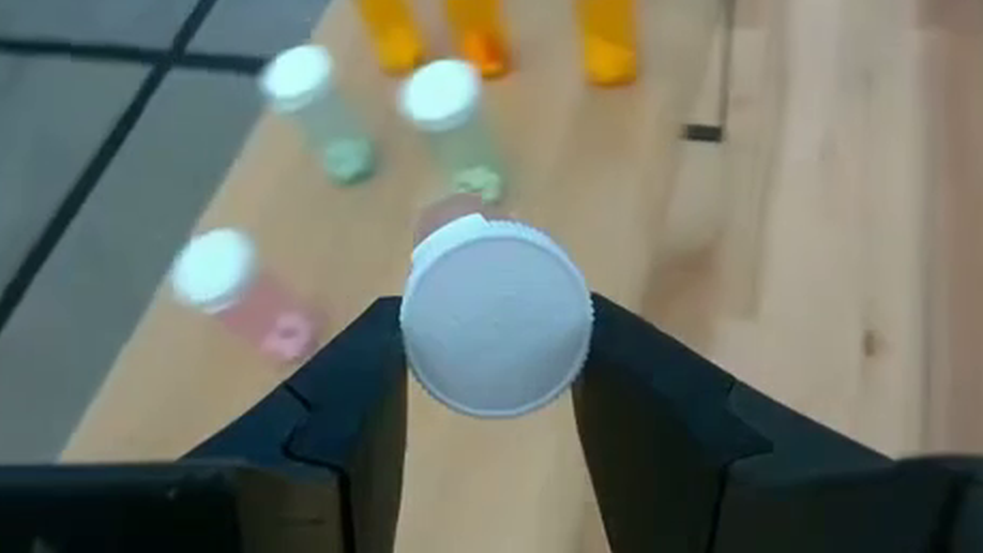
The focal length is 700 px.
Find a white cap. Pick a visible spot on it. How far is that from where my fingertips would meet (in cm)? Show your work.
Where the fingertips would meet: pixel (485, 329), depth ≈ 11.0 cm
White cap: pixel (495, 309), depth ≈ 9.1 cm
Forward = object depth − fingertip depth = 9.1 − 11.0 = -1.9 cm
Right of the fingertips ≈ 0.0 cm
Down from the fingertips ≈ -0.6 cm
Total distance = √(forward² + right² + down²) = √((-1.9)² + 0.0² + (-0.6)²) = 2.0 cm
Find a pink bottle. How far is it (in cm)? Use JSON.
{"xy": [225, 286], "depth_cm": 21.5}
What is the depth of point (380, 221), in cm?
28.8
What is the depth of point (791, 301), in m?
0.367
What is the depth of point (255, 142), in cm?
33.5
